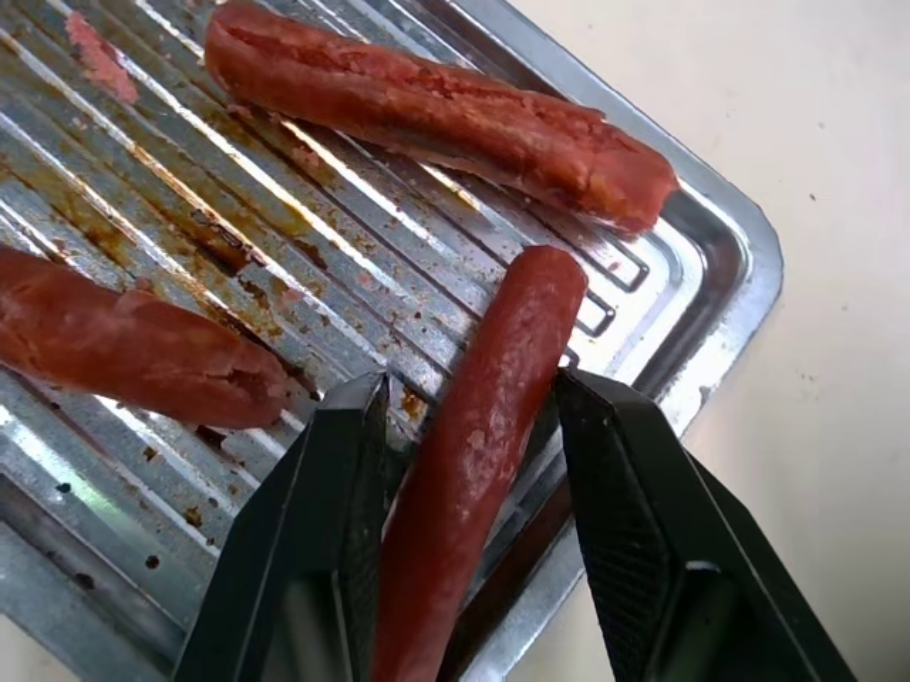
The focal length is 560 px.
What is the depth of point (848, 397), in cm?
13.0
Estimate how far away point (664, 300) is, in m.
0.124
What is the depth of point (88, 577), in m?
0.097
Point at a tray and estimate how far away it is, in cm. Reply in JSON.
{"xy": [343, 252], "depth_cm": 12.0}
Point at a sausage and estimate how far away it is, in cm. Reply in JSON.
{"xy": [535, 142], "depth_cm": 11.1}
